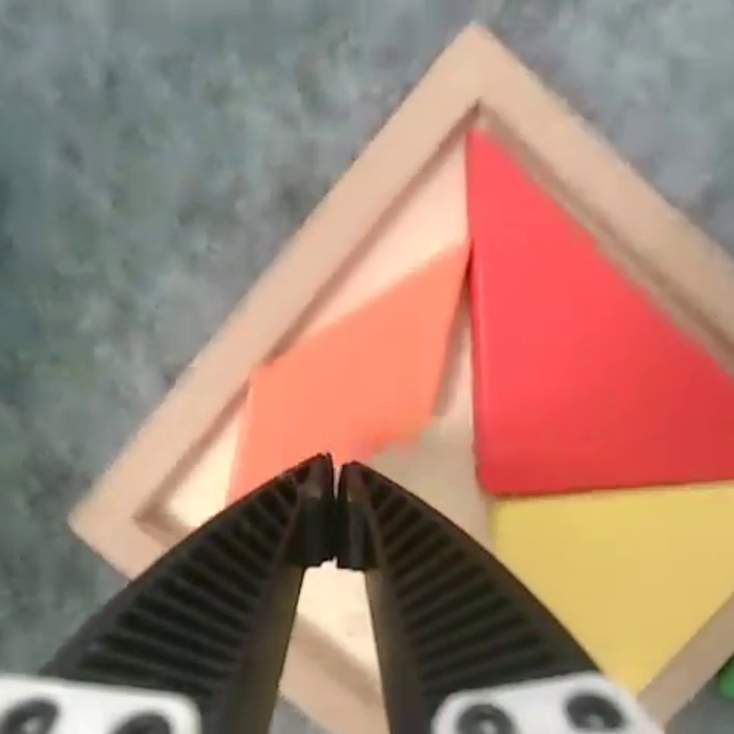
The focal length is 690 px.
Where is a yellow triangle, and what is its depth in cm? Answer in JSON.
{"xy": [641, 566], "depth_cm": 13.9}
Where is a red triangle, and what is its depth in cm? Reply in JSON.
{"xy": [580, 360], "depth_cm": 13.5}
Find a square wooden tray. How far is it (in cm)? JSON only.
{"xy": [332, 225], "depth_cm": 13.2}
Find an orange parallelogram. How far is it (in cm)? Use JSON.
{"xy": [349, 383], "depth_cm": 13.9}
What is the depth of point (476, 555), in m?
0.099
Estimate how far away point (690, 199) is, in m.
0.139
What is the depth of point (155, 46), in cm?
13.5
